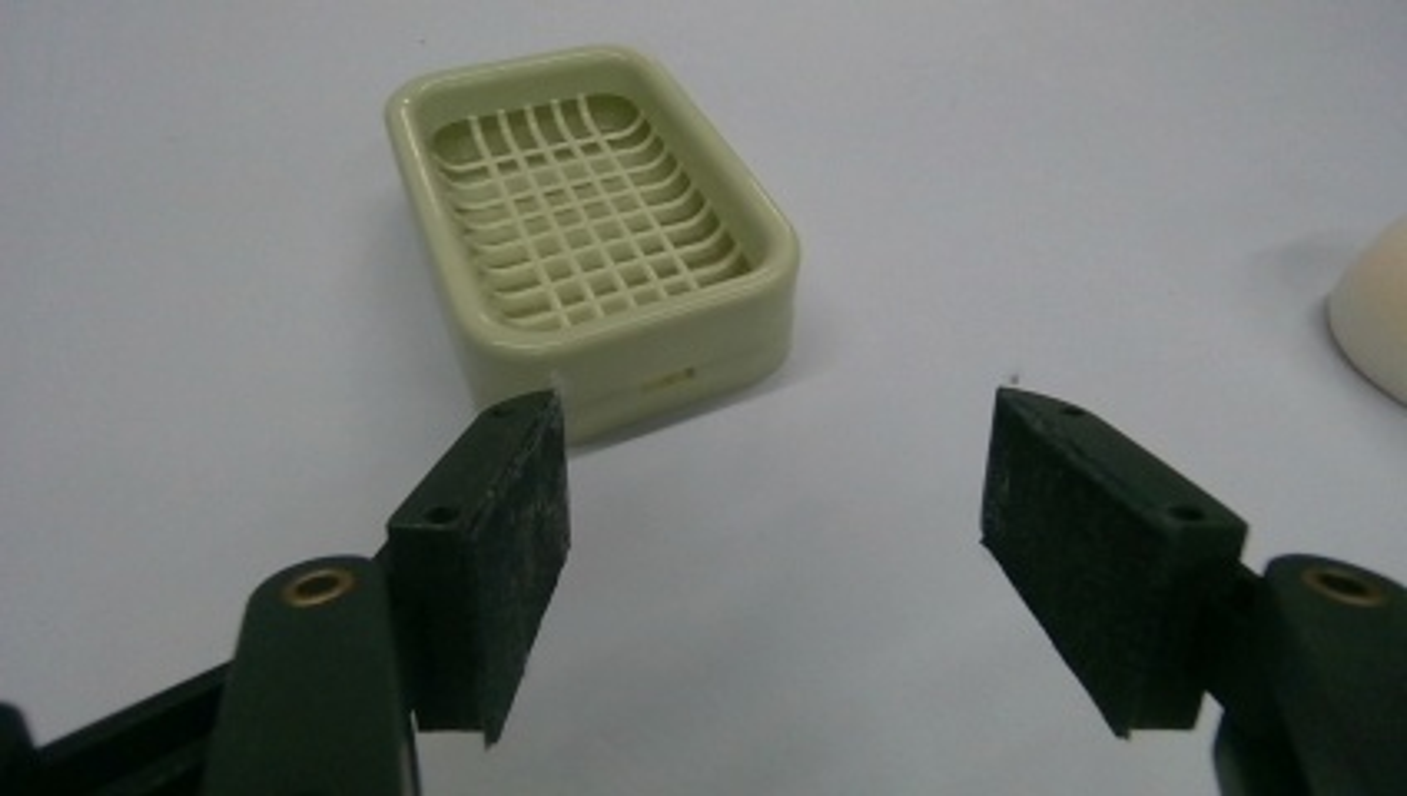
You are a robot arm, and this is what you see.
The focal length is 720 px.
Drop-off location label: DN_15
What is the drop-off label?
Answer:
DN_15
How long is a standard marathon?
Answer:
About 42.2 km
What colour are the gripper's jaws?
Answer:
The gripper's jaws are black.
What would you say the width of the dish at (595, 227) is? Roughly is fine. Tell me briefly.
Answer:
About 8 centimetres, judging by the image.
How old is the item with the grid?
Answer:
I can't tell its age from the photo.
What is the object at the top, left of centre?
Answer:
A soap dish with a grid
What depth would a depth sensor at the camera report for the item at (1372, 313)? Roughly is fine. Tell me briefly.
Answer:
20 centimetres.
